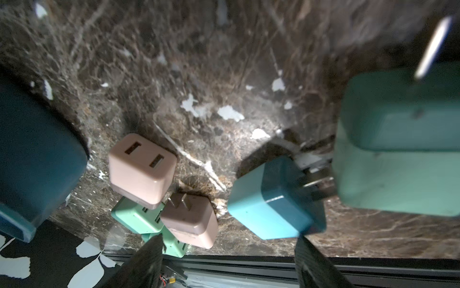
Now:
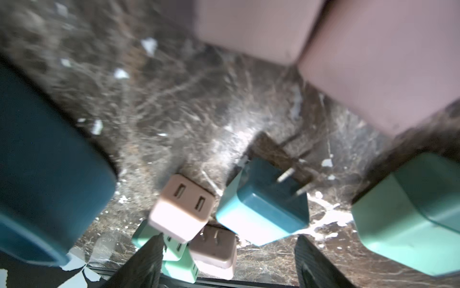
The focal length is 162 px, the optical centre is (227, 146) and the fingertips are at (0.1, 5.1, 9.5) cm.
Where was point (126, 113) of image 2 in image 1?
[65, 65]
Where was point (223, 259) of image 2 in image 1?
[193, 224]
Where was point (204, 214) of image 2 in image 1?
[162, 173]
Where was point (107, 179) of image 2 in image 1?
[76, 152]
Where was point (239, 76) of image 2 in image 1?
out of view
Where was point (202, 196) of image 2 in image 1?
[161, 155]
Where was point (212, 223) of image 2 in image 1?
[186, 190]
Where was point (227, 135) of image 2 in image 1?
[163, 69]
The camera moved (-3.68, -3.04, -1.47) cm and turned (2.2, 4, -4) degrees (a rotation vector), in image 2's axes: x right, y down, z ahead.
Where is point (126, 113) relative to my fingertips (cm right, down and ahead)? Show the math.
Same point in image 1: (65, 65)
Lens distortion: small
Without the rotation = (65, 65) rotated by (-2.2, -4, 4) degrees = (51, 55)
Disparity in x = 51 - 126 = -75 px
Pixels from centre = 51 - 227 = -176 px
Depth = (focal length · move right - pixels from centre · move ahead) / disparity = (162 · (-3.68) - (-176) · (-1.47)) / (-75) = (-596.16 - 258.72) / (-75) = -854.88 / (-75) = 11.4 cm
Right of the camera ≈ -7.1 cm
Down from the camera ≈ -2.1 cm
From the fingertips = (right, down, depth) - fingertips = (-7.1, -2.1, 11.4) - (0.1, 5.1, 9.5) = (-7.2, -7.2, 1.9) cm
Between the fingers? no
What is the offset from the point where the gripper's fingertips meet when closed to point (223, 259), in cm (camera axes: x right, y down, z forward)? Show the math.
Same point in image 1: (193, 224)
Lens distortion: small
Without the rotation = (193, 224) rotated by (-2.2, -4, 4) degrees = (174, 230)
Disparity in x = 174 - 223 = -49 px
Pixels from centre = 174 - 227 = -53 px
Depth = (focal length · move right - pixels from centre · move ahead) / disparity = (162 · (-3.68) - (-53) · (-1.47)) / (-49) = (-596.16 - 77.91) / (-49) = -674.07 / (-49) = 13.8 cm
Right of the camera ≈ -0.3 cm
Down from the camera ≈ 9.0 cm
From the fingertips = (right, down, depth) - fingertips = (-0.3, 9.0, 13.8) - (0.1, 5.1, 9.5) = (-0.4, 3.9, 4.3) cm
Between the fingers? no
